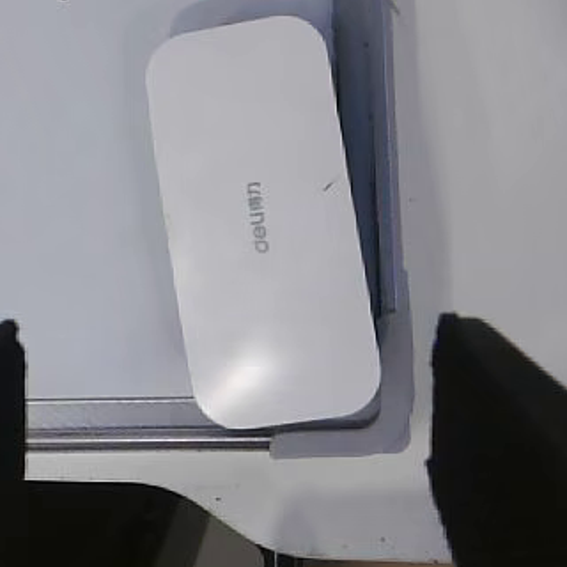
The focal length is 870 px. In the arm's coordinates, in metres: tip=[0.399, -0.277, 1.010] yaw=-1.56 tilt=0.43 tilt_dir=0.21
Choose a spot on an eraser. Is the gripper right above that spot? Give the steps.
Eraser: pixel (263, 220)
Where the gripper would land: (257, 266)
Gap right in the picture ~ 0.002 m
Gap up in the picture ~ 0.015 m
Picture right, in the arm's axes = (cos(yaw), sin(yaw)) = (cos(-1.56), sin(-1.56)) = (0.011, -1.000)
Picture up, in the arm's axes = (-sin(yaw), cos(yaw)) = (1.000, 0.011)
Move = gap right * picture right + gap up * picture up = 0.002 * (0.011, -1.000) + 0.015 * (1.000, 0.011) = (0.015, -0.002) m
Goal = tip + move = (0.399, -0.277) + (0.015, -0.002) = (0.414, -0.279) m
Length of the move = sqrt(0.015**2 + (-0.002)**2) = 0.015 m
Lined up (within 0.02 m)? 0.015 < 0.02, so yes
